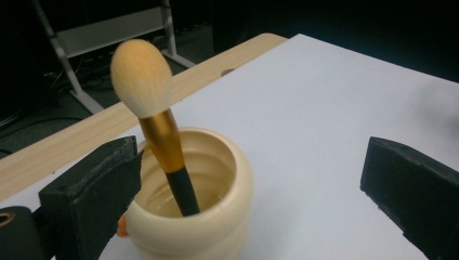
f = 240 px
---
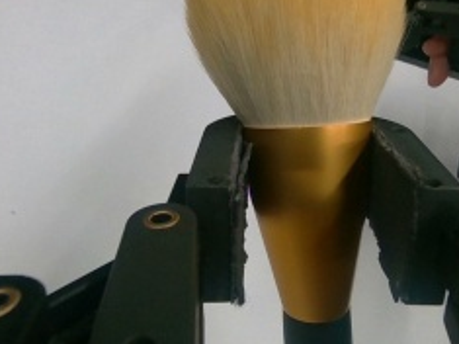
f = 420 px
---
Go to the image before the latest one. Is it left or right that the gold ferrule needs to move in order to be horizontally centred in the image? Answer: right
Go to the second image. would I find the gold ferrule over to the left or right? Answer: right
